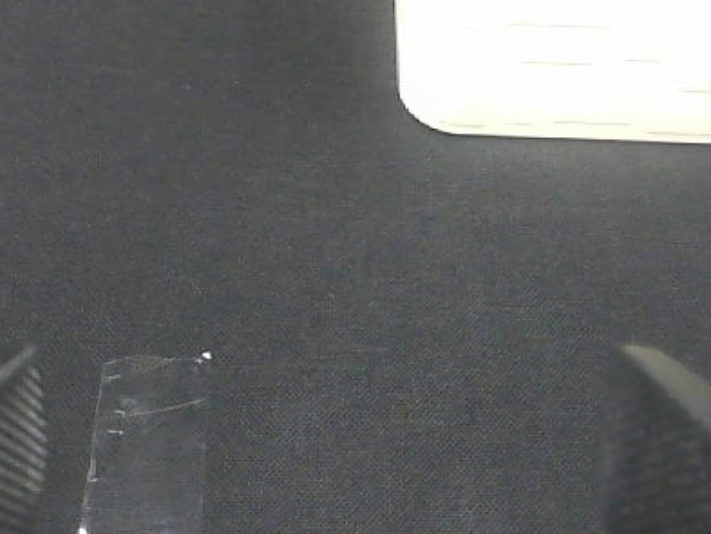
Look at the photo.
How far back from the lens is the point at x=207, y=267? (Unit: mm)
388

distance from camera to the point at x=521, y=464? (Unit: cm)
34.5

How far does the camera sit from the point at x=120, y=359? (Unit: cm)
36.0

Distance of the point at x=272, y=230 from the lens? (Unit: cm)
40.1

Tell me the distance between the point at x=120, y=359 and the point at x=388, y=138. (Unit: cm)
16.5

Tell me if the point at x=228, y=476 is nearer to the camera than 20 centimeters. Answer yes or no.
no

